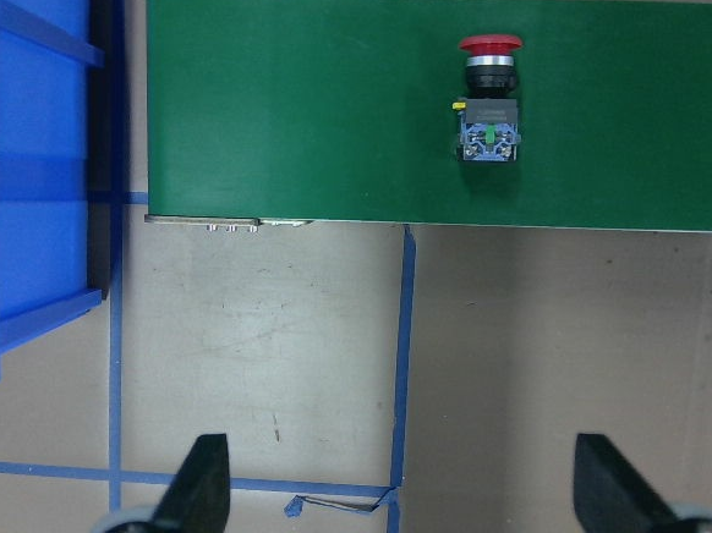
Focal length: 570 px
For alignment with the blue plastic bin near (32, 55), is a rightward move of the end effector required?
No
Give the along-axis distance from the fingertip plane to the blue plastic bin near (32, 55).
Approx. 0.223 m
